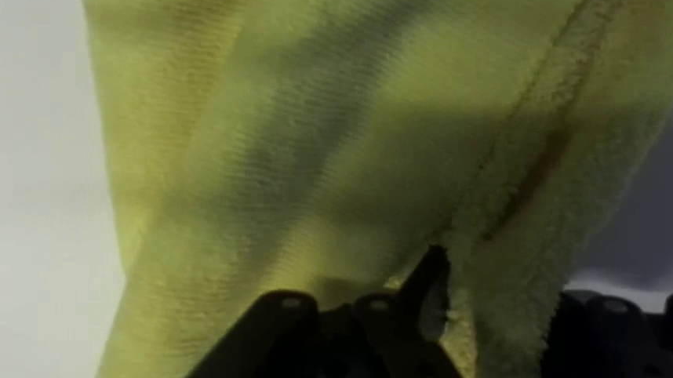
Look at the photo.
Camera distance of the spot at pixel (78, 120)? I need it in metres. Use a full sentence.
The camera's distance to the spot at pixel (78, 120) comes out to 0.170 meters.
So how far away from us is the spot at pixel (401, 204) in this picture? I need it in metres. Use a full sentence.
The spot at pixel (401, 204) has a depth from the camera of 0.147 meters.
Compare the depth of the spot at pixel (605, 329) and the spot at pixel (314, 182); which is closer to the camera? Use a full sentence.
Of the two, the spot at pixel (605, 329) and the spot at pixel (314, 182), the one nearest the camera is the spot at pixel (605, 329).
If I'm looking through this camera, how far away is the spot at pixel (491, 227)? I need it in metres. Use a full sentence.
The spot at pixel (491, 227) sits 0.143 meters from the camera.
